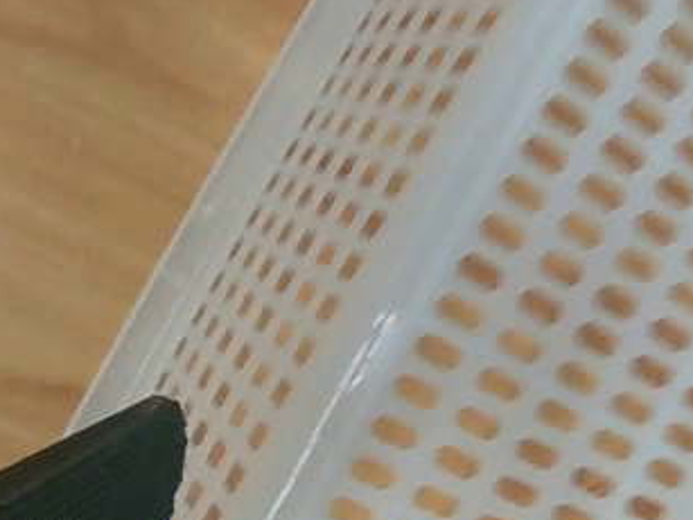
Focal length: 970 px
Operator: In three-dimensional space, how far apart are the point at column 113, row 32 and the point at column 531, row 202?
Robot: 5.6 inches
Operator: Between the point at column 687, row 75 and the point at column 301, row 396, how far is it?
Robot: 4.3 inches
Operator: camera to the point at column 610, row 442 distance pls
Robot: 8.3 inches
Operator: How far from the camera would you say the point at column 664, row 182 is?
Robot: 8.3 inches
